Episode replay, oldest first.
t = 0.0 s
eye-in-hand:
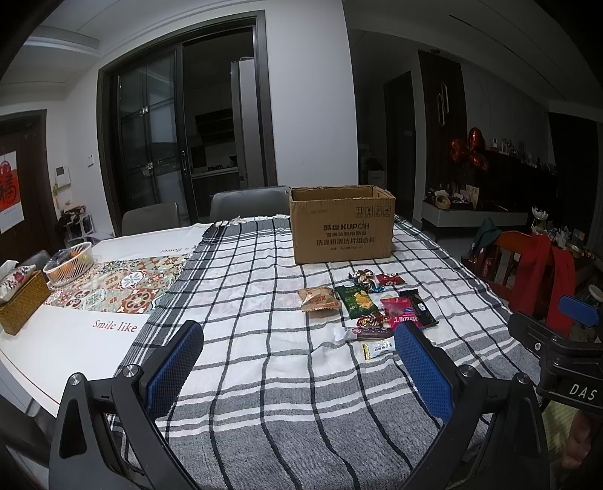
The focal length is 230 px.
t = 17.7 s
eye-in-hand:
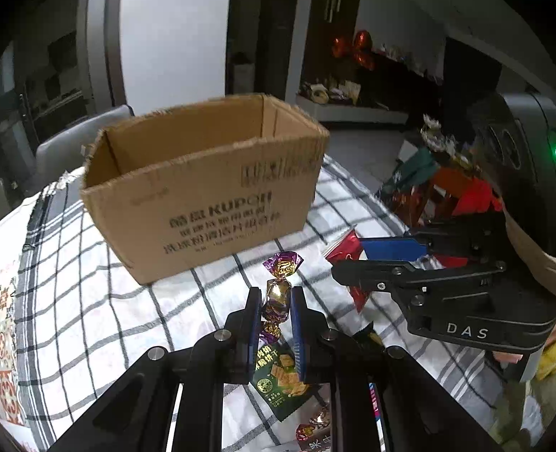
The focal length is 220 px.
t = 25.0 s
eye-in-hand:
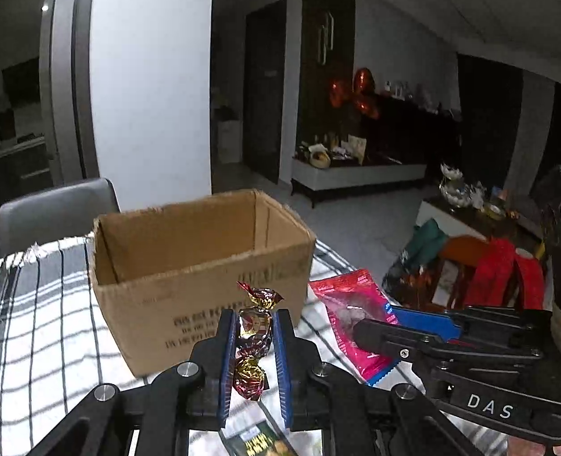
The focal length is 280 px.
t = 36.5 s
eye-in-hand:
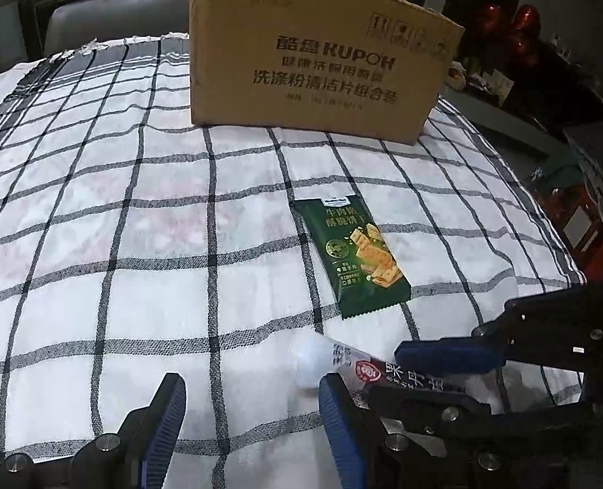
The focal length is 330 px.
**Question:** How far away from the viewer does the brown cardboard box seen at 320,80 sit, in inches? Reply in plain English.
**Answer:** About 10.4 inches from the camera.

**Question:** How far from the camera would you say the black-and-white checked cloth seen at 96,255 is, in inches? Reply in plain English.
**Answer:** Maybe 6.8 inches.

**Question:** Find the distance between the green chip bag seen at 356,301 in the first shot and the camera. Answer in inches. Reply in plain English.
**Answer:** That's 15.3 inches.

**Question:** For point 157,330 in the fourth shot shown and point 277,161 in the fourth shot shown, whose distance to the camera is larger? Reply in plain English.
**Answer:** Point 277,161 in the fourth shot shown sits farther back.

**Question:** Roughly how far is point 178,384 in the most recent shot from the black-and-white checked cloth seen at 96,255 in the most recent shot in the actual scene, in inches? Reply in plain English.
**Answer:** Just about 4.6 inches.

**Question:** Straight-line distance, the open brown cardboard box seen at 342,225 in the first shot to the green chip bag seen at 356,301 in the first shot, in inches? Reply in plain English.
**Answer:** ~7.0 inches

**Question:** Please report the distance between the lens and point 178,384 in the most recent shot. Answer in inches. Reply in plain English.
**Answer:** Approximately 3.9 inches.

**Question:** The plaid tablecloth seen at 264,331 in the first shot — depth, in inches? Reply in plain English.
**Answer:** About 13.8 inches.

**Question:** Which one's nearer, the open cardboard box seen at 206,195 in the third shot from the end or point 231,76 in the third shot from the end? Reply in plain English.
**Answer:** Should be the open cardboard box seen at 206,195 in the third shot from the end.

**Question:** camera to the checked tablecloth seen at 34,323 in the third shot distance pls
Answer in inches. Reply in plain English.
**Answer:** It's about 11.4 inches away.

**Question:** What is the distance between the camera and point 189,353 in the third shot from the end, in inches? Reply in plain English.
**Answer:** Approximately 2.7 inches.

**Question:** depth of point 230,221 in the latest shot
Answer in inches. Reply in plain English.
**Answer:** 8.2 inches, roughly.

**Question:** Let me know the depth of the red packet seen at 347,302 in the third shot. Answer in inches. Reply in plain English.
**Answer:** Roughly 6.4 inches.

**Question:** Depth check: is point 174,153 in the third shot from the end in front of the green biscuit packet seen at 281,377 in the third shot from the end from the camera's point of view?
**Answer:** No.

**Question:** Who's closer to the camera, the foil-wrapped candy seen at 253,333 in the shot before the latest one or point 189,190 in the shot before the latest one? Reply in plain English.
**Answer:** the foil-wrapped candy seen at 253,333 in the shot before the latest one

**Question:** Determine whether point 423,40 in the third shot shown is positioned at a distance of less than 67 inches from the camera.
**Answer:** No.

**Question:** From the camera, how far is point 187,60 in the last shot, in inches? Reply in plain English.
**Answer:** Somewhere near 16.2 inches.

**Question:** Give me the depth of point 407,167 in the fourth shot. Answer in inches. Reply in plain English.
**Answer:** The camera is 12.0 inches from point 407,167 in the fourth shot.

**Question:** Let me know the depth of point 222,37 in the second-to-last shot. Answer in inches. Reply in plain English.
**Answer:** 115.7 inches from the camera.

